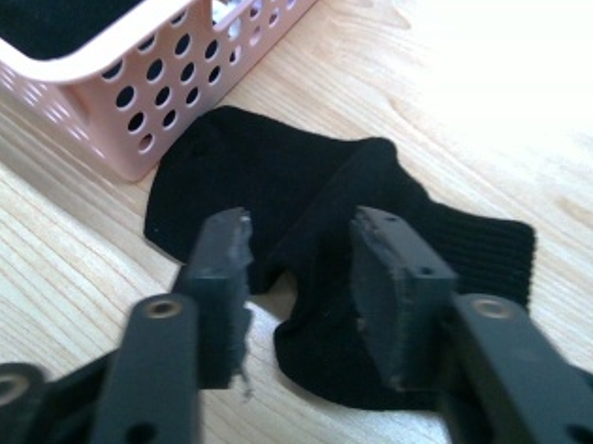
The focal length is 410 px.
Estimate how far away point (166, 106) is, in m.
0.168
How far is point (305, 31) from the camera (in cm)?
22.3
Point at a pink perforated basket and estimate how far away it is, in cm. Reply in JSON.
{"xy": [125, 91], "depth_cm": 14.0}
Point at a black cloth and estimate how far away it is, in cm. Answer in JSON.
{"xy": [247, 162], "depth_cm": 18.8}
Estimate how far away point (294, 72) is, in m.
0.213
